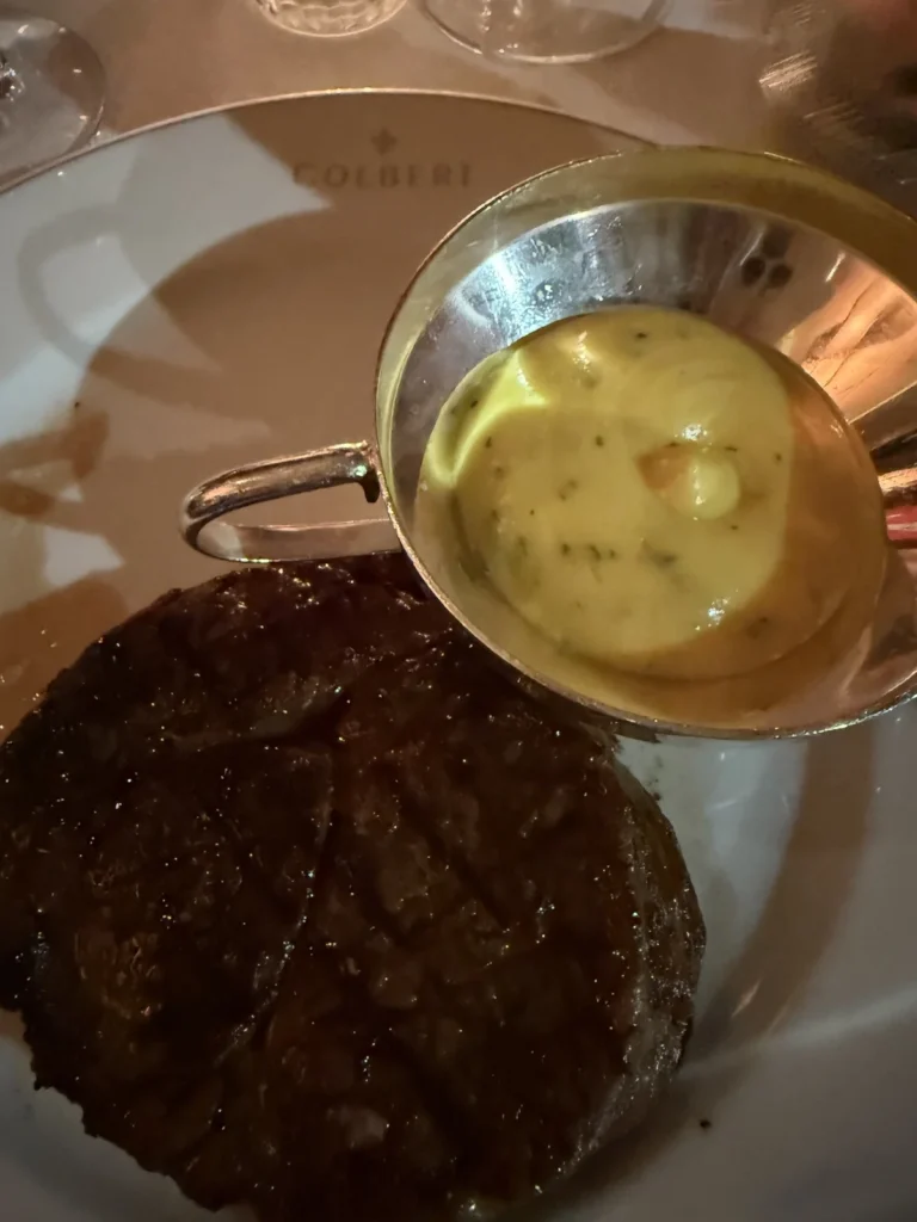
Need depth of the metal dish handle at (277, 488) from the camera.
Options: 9 inches | 4 inches | 2 inches
-> 9 inches
